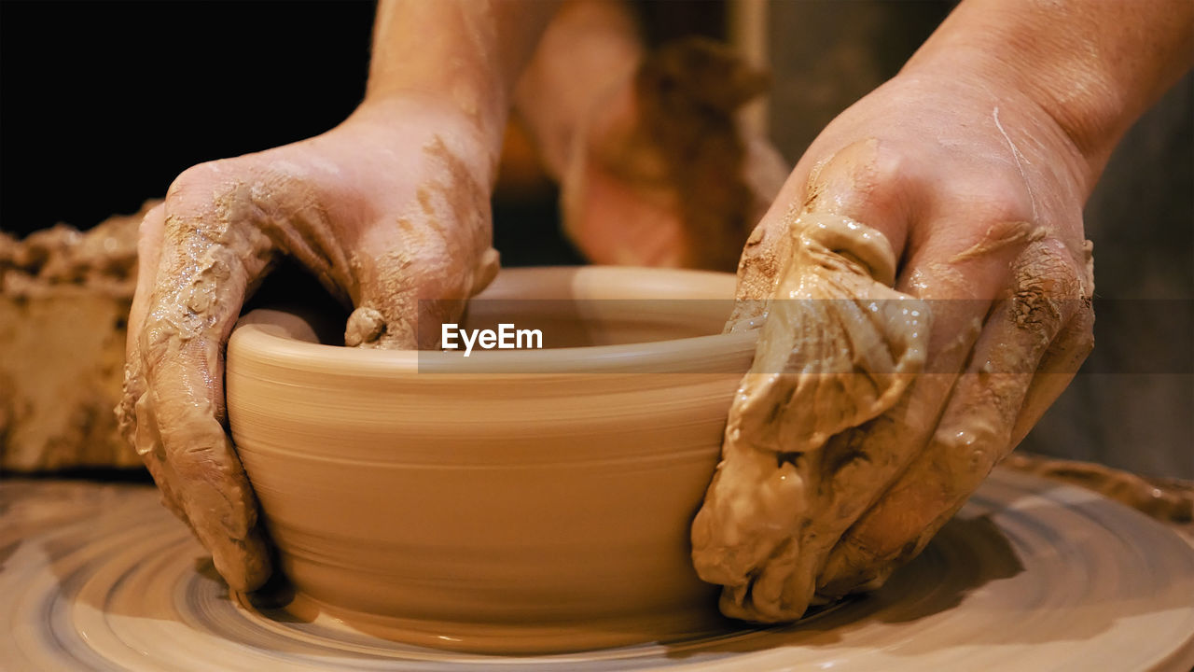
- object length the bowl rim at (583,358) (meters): 0.170
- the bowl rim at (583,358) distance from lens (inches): 19.5
